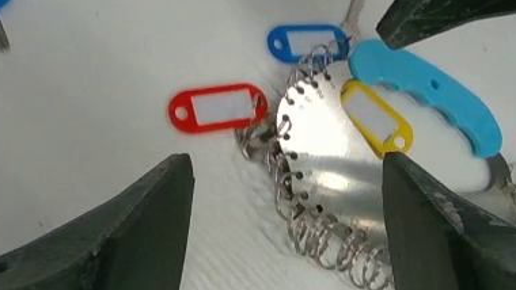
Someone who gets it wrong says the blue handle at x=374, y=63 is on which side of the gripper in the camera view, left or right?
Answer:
Left
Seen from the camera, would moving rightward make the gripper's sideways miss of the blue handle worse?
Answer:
No
